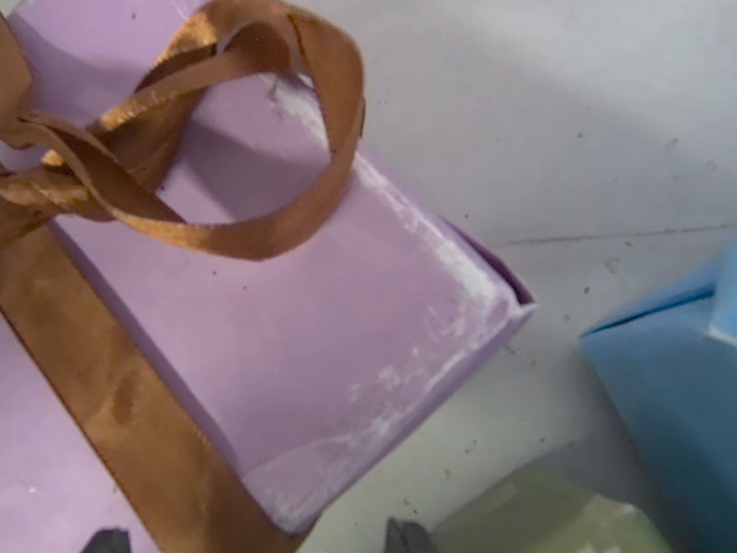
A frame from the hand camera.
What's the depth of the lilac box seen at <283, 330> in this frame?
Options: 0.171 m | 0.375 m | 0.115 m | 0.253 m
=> 0.115 m
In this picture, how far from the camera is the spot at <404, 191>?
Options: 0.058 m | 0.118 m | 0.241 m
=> 0.118 m
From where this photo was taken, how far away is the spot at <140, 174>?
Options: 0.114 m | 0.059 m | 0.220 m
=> 0.114 m
